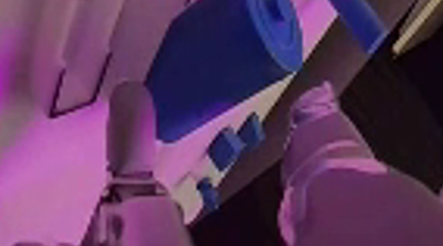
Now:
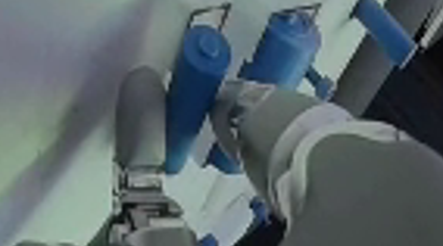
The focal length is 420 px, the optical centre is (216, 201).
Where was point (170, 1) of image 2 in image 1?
out of view
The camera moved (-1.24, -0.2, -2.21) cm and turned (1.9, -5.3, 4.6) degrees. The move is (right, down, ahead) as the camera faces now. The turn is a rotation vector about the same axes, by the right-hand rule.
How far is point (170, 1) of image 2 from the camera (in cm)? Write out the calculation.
Same point in image 1: out of view, so can't triangulate
Depth by eye ≈ 11.2 cm
